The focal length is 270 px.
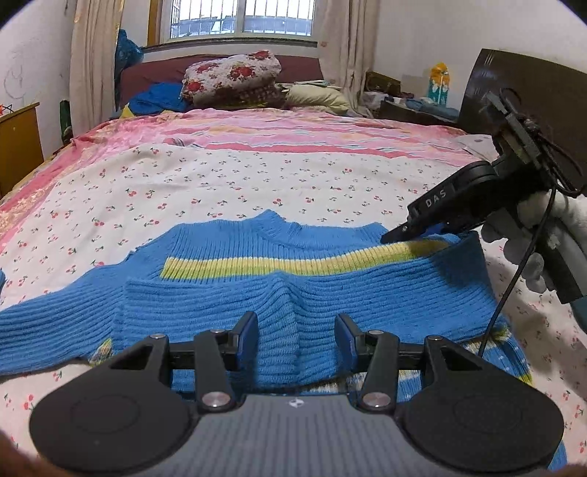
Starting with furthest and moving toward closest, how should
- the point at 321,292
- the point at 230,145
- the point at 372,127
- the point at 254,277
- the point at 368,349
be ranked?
the point at 372,127 > the point at 230,145 > the point at 254,277 > the point at 321,292 > the point at 368,349

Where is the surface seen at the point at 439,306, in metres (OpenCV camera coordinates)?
(0.122, 0.044, 0.209)

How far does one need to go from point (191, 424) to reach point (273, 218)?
26.9 cm

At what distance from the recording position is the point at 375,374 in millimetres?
72

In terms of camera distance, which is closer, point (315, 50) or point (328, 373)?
point (328, 373)

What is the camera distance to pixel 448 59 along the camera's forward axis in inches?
53.34

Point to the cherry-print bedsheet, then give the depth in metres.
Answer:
(234, 183), 0.413 metres

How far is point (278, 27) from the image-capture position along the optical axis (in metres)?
1.755

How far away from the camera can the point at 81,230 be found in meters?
0.271

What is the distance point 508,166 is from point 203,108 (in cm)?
166.2

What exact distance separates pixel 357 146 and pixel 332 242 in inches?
18.96

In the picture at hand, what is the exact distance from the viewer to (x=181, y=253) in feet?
0.792

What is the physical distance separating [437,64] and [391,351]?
2.202 m

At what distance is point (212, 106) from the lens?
4.643ft

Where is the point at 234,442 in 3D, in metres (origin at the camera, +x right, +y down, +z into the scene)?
(-0.013, 0.039, 0.046)

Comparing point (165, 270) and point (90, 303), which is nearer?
point (90, 303)

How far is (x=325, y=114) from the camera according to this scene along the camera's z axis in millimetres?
1023

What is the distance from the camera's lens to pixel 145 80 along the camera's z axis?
5.042 feet
